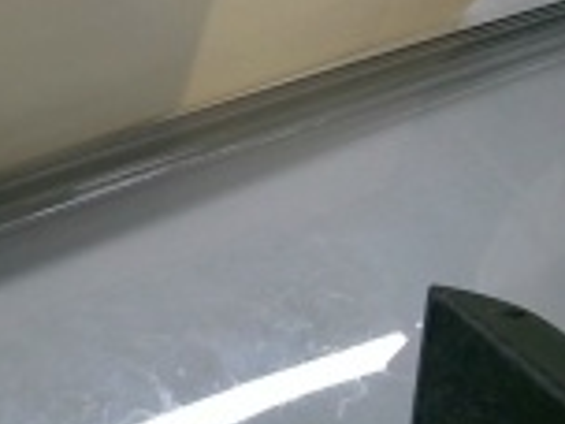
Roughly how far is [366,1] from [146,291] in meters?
0.09

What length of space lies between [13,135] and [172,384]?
0.184 feet

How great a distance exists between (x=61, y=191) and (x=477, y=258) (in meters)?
0.09

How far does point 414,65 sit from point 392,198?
4.7cm

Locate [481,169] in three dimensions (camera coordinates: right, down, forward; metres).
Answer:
(0.044, -0.009, 0.202)

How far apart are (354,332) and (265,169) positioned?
44 mm

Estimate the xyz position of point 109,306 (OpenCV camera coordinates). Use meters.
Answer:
(-0.032, 0.018, 0.148)

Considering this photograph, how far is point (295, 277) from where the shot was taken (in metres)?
0.17

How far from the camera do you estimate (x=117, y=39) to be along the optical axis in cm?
15.0

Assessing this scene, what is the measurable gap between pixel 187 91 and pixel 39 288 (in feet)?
0.18

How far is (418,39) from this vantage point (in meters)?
0.23

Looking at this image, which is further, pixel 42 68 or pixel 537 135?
pixel 537 135

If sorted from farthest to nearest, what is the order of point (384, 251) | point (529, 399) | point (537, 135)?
point (537, 135)
point (384, 251)
point (529, 399)

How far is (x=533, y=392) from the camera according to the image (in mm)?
76

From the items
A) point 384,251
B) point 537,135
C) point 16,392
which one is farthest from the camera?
point 537,135

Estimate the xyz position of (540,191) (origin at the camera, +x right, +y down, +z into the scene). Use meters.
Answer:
(0.056, -0.004, 0.202)

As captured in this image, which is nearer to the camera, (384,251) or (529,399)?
(529,399)

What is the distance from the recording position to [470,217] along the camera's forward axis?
0.19m

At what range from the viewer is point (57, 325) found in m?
0.14

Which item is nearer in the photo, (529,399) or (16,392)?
(529,399)

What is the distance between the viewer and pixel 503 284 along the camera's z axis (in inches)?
7.03

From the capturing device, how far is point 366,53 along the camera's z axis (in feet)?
0.71

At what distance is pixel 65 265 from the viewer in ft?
0.49
